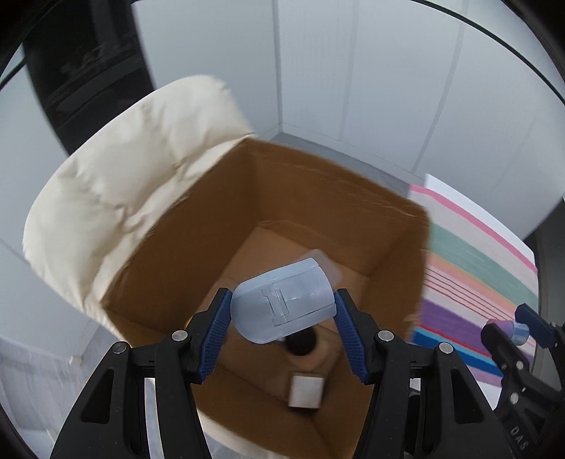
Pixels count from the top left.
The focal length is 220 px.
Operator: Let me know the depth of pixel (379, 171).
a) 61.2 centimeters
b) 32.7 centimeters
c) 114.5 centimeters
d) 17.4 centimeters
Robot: c
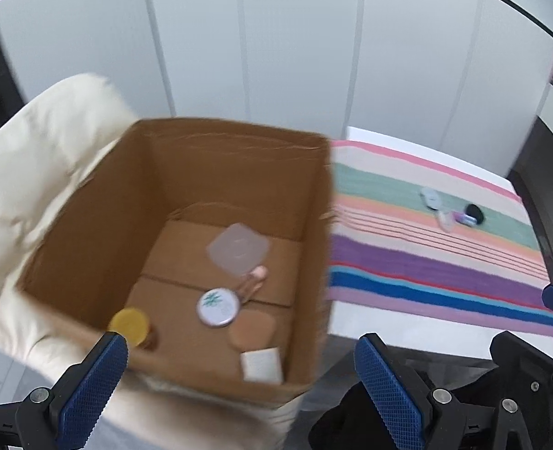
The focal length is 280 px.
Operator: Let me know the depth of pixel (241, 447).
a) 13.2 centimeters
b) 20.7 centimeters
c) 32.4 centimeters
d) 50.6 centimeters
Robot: b
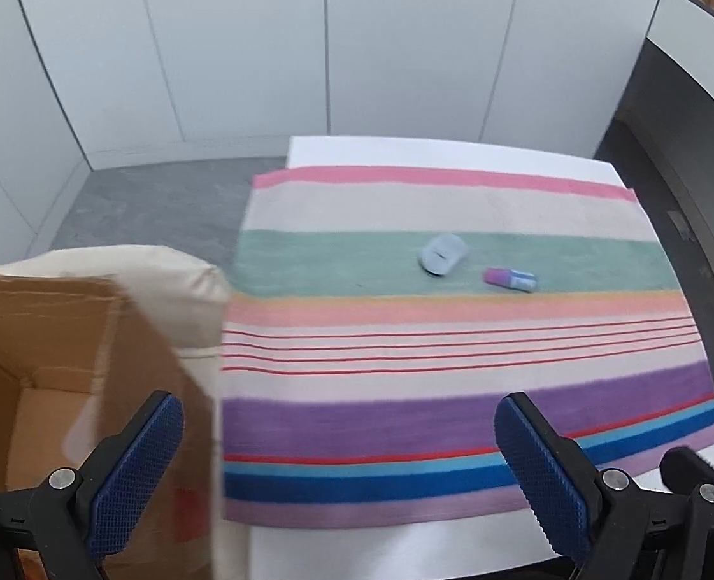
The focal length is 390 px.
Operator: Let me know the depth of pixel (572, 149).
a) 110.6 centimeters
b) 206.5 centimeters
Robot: a
